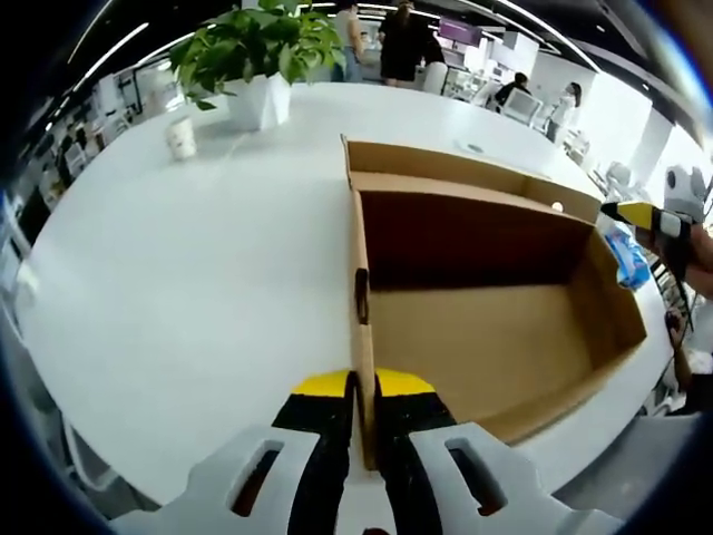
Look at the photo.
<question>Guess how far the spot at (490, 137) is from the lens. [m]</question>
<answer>The camera is 0.522 m from the spot at (490, 137).</answer>
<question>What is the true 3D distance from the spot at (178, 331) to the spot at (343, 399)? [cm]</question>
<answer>Roughly 18.2 cm.</answer>
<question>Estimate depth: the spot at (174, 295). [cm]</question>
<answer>Approximately 18.0 cm.</answer>
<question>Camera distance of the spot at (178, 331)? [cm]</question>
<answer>Looks like 16.1 cm.</answer>
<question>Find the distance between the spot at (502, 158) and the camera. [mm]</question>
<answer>Roughly 437 mm from the viewpoint.</answer>
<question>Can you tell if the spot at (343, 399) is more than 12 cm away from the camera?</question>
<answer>no</answer>
